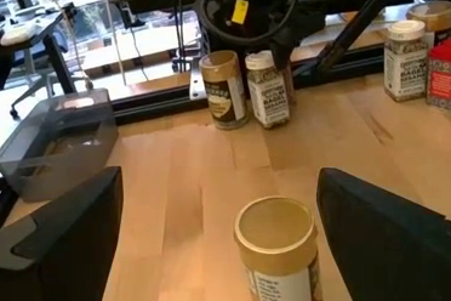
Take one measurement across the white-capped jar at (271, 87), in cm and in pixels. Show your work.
Actual span: about 5.0 cm
Opposite edges: (250, 92), (285, 85)
Apparent span = sqrt((285 - 250)^2 + (92 - 85)^2) = 36 px
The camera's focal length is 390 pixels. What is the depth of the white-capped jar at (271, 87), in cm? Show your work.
Depth = focal length * actual span / apparent span = 390 * 5.0 / 36 = 54.2 cm
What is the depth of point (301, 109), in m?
0.614
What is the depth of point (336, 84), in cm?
65.1
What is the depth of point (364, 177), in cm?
45.5
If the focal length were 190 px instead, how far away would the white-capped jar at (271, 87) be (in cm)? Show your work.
Depth = focal length * actual span / apparent span = 190 * 5.0 / 36 = 26.4 cm
